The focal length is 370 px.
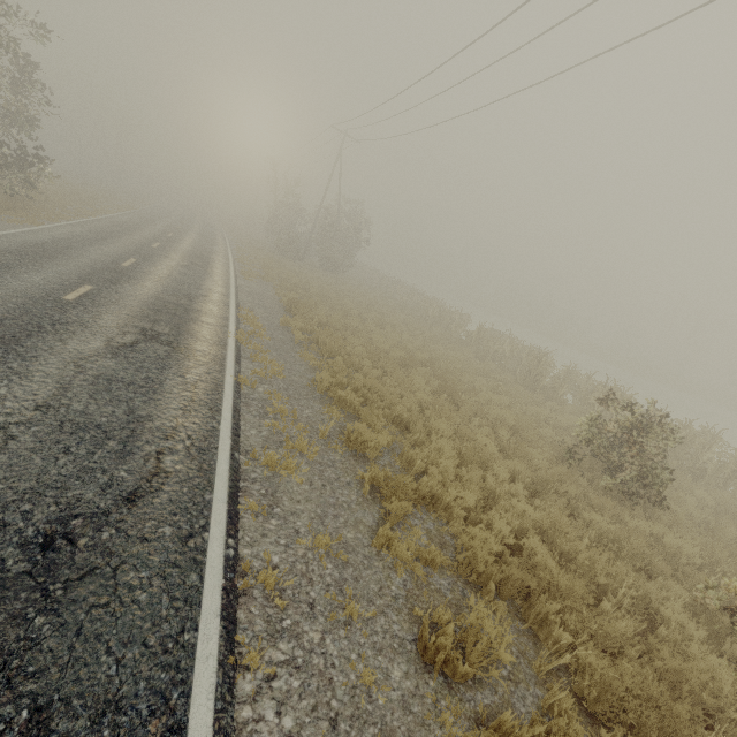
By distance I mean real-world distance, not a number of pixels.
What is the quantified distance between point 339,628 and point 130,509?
252cm

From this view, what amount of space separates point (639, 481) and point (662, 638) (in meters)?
4.30

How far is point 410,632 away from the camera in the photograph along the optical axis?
3.93 m

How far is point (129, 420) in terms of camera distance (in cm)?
527

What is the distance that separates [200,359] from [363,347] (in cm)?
651

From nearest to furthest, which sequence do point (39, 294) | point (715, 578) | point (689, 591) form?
1. point (689, 591)
2. point (715, 578)
3. point (39, 294)

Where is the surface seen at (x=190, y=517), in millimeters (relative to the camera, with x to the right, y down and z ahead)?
(-2003, 1679, 4148)

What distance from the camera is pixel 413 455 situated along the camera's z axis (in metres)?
7.08

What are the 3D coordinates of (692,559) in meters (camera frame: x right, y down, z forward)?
(5.98, 3.51, 6.79)

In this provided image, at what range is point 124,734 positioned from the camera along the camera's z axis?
7.90 ft

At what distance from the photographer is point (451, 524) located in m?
5.81

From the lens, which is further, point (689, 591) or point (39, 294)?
point (39, 294)

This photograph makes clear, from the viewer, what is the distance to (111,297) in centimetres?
948

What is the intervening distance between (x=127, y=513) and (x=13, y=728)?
182cm

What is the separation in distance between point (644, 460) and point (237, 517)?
8962 mm

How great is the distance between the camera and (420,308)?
87.9 feet

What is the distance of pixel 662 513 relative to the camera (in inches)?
317

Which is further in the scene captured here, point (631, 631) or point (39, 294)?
point (39, 294)

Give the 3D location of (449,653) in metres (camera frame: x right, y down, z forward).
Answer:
(0.79, 2.79, 3.61)

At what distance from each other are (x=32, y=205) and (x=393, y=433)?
22.1 meters

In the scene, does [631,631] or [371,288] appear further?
[371,288]

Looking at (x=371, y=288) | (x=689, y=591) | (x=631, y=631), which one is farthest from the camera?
(x=371, y=288)

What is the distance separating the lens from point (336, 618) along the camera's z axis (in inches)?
150
